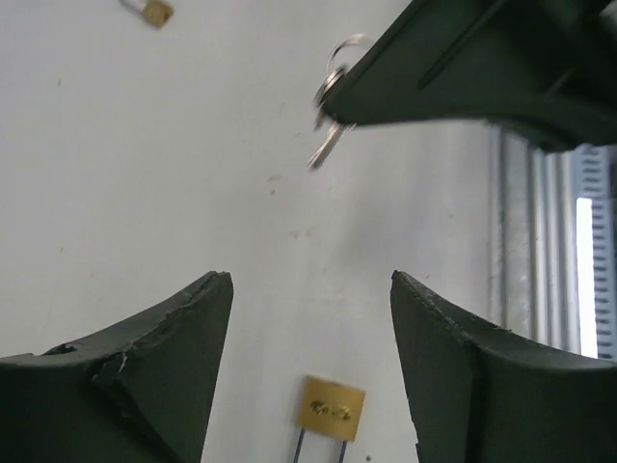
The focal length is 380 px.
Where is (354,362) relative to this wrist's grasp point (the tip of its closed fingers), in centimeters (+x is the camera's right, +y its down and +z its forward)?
(4.4, 10.6, 22.0)

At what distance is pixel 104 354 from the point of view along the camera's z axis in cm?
6.9

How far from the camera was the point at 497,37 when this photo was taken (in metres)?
0.147

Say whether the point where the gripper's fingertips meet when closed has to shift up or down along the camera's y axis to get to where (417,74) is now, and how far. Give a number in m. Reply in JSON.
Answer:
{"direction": "up", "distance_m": 0.081}

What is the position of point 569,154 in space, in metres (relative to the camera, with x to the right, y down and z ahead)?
(0.288, -0.089, 0.414)

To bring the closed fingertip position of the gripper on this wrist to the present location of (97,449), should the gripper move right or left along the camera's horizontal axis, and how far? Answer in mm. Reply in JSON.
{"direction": "left", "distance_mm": 37}

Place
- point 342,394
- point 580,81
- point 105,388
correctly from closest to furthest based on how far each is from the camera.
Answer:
point 105,388 < point 580,81 < point 342,394

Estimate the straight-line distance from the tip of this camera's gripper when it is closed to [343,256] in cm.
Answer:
24.6

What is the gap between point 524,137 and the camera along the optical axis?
0.186 meters

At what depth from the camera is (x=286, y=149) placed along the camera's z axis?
1.379 feet

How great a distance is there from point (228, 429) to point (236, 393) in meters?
0.034

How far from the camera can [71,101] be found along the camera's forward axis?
439mm

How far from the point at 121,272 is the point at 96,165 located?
0.128 m

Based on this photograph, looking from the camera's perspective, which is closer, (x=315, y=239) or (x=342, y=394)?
(x=342, y=394)

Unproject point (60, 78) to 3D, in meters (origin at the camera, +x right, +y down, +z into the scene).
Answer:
(-0.297, -0.187, 0.447)

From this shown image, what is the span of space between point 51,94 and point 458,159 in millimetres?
477

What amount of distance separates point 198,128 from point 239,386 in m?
0.281

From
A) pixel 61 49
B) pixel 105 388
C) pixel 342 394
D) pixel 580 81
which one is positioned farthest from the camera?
pixel 61 49

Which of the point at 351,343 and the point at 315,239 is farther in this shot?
the point at 315,239

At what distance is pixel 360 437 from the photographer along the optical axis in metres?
0.354

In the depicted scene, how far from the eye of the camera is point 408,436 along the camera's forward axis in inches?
13.91

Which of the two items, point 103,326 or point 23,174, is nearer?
point 103,326

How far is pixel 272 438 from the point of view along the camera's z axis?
355 mm

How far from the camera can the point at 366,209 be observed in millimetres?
403

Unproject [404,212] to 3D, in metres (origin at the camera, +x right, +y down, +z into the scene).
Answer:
(0.101, -0.024, 0.402)

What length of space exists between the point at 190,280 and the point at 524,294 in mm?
343

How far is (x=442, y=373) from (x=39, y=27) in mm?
599
